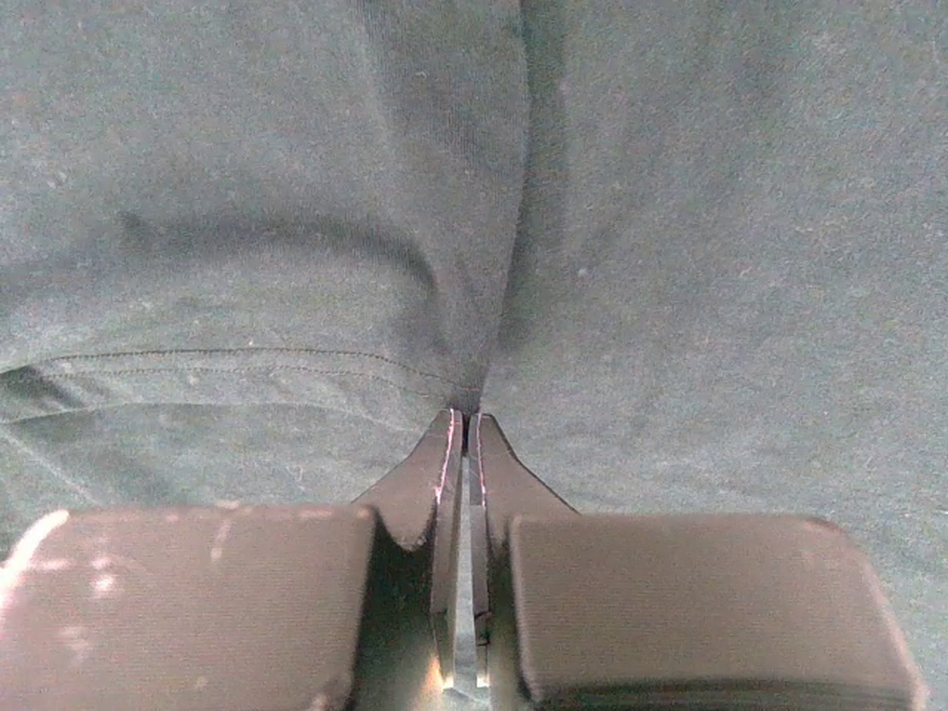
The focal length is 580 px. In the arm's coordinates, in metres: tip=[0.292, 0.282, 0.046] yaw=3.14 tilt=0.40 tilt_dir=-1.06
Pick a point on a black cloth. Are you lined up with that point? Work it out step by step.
Black cloth: pixel (640, 228)
Where the gripper would land: (484, 373)
Gap right in the picture ≈ 0.038 m
Gap up in the picture ≈ 0.045 m
Picture right, in the arm's axes = (cos(yaw), sin(yaw)) = (cos(3.14), sin(3.14)) = (-1.000, 0.002)
Picture up, in the arm's axes = (-sin(yaw), cos(yaw)) = (-0.002, -1.000)
Move = gap right × picture right + gap up × picture up = 0.038 × (-1.000, 0.002) + 0.045 × (-0.002, -1.000) = (-0.038, -0.045) m
Target = tip + move = (0.292, 0.282) + (-0.038, -0.045) = (0.254, 0.237) m
Distance to move = √((-0.038)² + (-0.045)²) = 0.059 m
Lined up (within 0.02 m)? 0.059 ≥ 0.02, so no
